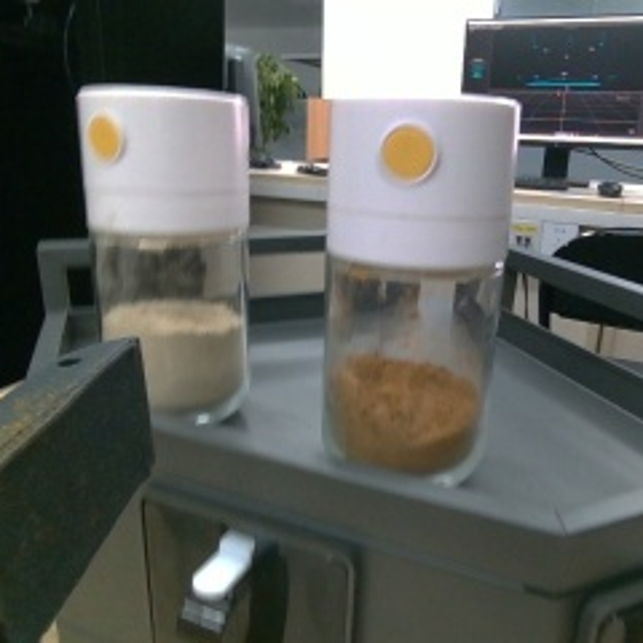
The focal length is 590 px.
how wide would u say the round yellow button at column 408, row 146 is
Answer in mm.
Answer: 16 millimetres
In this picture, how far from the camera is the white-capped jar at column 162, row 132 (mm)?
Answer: 201 millimetres
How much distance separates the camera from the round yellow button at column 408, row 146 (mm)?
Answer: 172 millimetres
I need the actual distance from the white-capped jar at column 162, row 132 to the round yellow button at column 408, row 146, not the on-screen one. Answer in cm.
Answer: 9.0 centimetres
